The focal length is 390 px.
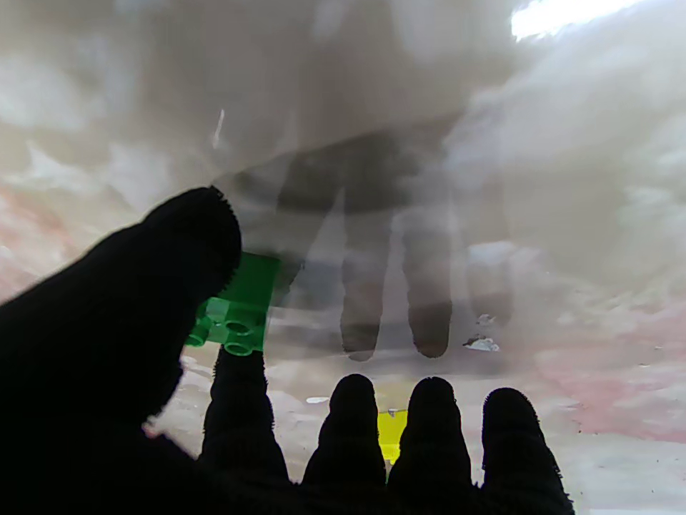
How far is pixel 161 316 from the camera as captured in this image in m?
0.06

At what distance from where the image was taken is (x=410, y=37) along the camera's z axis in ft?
0.24

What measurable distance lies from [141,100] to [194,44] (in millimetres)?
20

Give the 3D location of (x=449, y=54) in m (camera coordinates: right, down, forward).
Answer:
(0.020, -0.038, 0.075)

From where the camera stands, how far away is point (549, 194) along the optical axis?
100 mm

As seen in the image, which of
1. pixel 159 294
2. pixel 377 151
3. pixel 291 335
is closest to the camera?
pixel 159 294

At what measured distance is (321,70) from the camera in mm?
79

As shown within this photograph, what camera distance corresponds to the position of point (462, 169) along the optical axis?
3.77 inches

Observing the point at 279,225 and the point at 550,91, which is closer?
the point at 550,91

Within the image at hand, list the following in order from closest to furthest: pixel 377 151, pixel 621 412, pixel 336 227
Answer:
pixel 377 151
pixel 336 227
pixel 621 412

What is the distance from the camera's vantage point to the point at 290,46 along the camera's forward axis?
75mm

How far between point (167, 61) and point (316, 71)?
0.03 meters

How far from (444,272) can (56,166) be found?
0.382ft

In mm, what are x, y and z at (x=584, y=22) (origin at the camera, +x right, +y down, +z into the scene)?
(42, -41, 70)

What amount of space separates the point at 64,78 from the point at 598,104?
112 millimetres

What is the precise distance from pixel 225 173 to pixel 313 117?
0.095ft

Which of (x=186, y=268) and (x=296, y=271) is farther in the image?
(x=296, y=271)

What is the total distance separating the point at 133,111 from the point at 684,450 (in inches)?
13.85

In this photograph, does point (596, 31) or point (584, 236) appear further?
point (584, 236)

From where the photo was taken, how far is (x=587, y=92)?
8.0 centimetres

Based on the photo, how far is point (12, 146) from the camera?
9.7cm

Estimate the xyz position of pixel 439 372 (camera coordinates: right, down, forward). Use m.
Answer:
(0.046, 0.055, 0.188)

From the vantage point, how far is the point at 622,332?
148 millimetres
